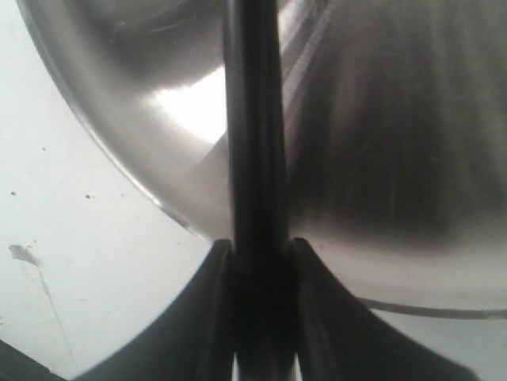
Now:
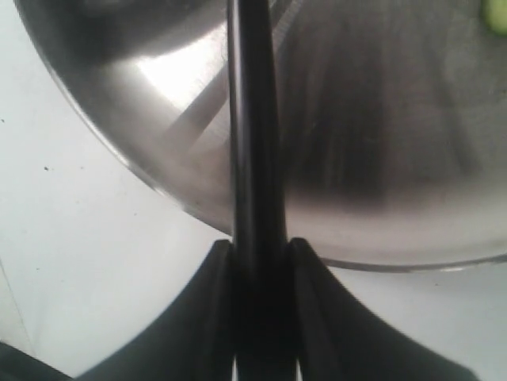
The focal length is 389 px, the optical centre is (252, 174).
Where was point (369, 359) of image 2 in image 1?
on the gripper
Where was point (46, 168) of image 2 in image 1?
[87, 196]
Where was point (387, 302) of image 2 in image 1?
[469, 346]
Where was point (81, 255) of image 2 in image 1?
[125, 286]
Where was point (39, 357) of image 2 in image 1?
out of view
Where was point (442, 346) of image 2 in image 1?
out of view
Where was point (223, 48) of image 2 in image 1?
hidden
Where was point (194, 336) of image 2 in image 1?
on the gripper
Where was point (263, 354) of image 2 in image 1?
on the gripper
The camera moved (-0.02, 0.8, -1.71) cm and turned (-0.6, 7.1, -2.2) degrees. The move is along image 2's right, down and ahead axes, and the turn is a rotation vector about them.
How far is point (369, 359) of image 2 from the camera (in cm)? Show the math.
In image 1: it moves with the camera, so can't triangulate
Depth by eye ≈ 6.1 cm
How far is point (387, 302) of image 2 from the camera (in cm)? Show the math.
In image 1: (469, 346)
Lens distortion: small
Corrected for the turn = (469, 346) rotated by (0.6, -7.1, 2.2) degrees = (403, 338)
Shift in y = 338 - 302 = 36 px
Pixels from centre = 338 - 174 = 164 px
Depth = (focal length × move down - pixels from centre × move ahead) / shift = (389 × 0.8 - 164 × (-1.71)) / 36 = (311.2 - (-280.44)) / 36 = 591.64 / 36 = 16.4 cm
